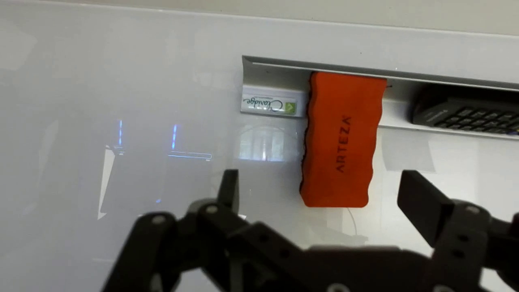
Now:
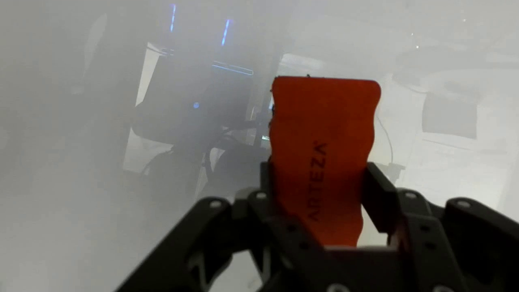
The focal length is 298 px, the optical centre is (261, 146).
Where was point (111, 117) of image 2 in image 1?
out of view
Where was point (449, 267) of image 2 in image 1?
on the gripper
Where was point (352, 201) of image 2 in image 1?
moved
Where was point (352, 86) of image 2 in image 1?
moved
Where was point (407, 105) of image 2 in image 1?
hidden
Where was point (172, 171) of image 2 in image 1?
out of view
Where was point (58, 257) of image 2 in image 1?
out of view
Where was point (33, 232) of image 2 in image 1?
out of view
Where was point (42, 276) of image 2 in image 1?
out of view
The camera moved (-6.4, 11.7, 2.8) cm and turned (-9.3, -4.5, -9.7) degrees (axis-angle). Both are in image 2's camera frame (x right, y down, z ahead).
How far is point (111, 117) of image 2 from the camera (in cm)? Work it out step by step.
Match in image 1: out of view, so can't triangulate
Depth by eye ≈ 28.2 cm
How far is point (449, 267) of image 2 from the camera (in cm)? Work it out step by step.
Match in image 1: it moves with the camera, so can't triangulate
Depth by eye ≈ 7.7 cm
